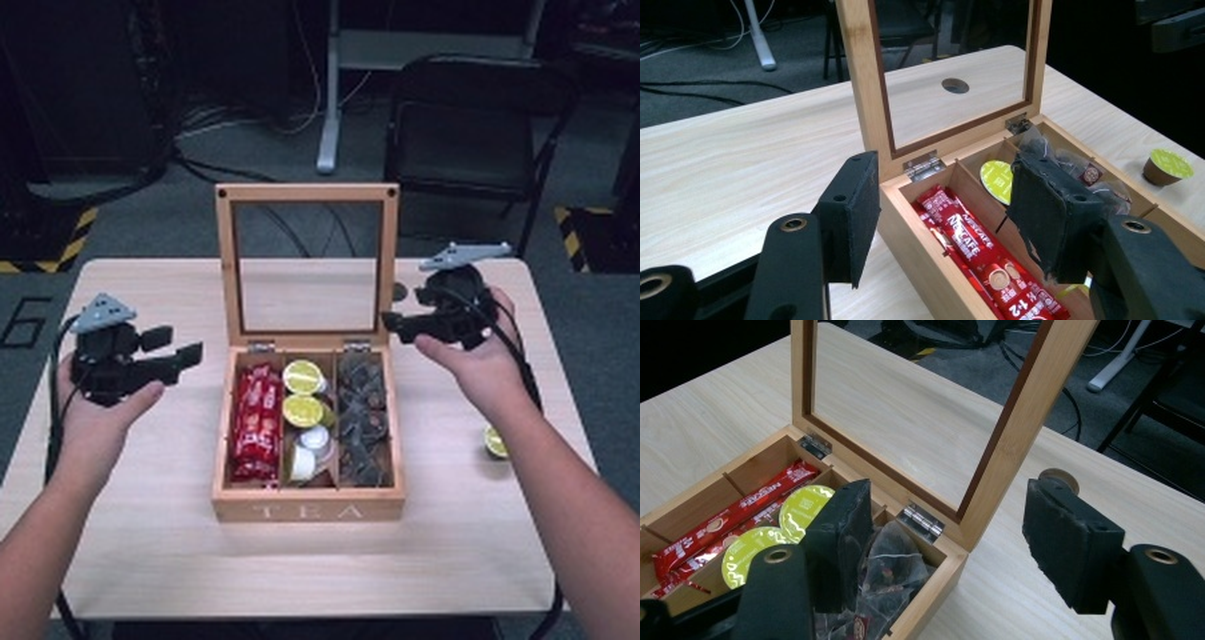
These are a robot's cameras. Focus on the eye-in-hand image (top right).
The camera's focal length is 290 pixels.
Quick one: depth of the spot at pixel (x=896, y=278), in cm? Leave out the unit.
26.8

Quick one: depth of the red sachets at pixel (x=966, y=242), in cm? Leave out the unit.
23.7

Quick one: depth of the spot at pixel (x=762, y=174), in cm? Leave out the unit.
32.6

Quick one: depth of the spot at pixel (x=1070, y=51), in cm? Leave out the unit.
107.3

Quick one: depth of the spot at pixel (x=720, y=242), in cm? Leave out the unit.
26.7

Quick one: depth of the spot at pixel (x=791, y=44), in cm? Leave out the unit.
172.9

Estimate the distance from the camera to the spot at pixel (x=920, y=294). (Unit: cm) Leave out the unit.
25.6

Would the spot at pixel (x=728, y=239) be more than 50 centimeters from the camera in this shot?
no

